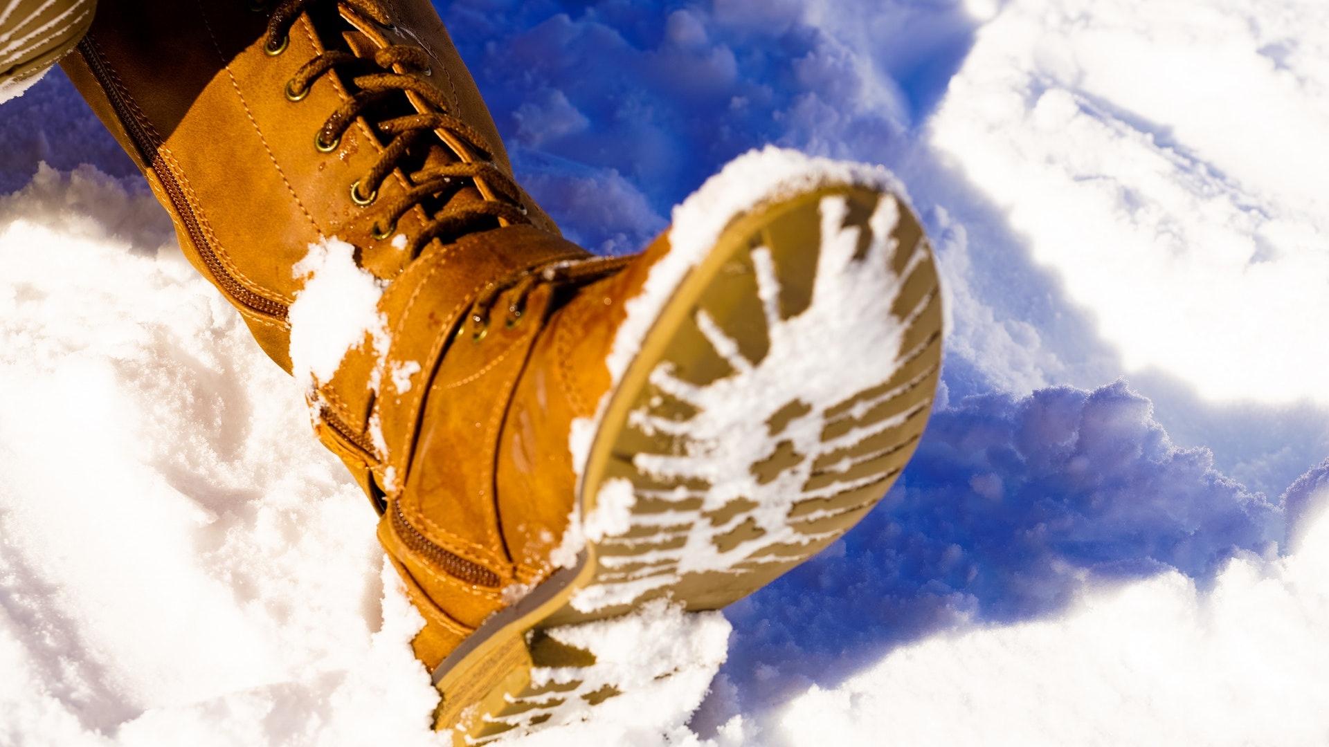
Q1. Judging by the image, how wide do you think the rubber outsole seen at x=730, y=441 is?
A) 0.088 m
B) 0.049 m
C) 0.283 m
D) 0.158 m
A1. A

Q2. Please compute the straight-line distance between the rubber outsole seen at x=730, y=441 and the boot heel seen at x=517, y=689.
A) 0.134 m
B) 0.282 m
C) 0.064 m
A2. A

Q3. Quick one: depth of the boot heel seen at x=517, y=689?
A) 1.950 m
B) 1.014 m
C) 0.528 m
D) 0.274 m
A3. C

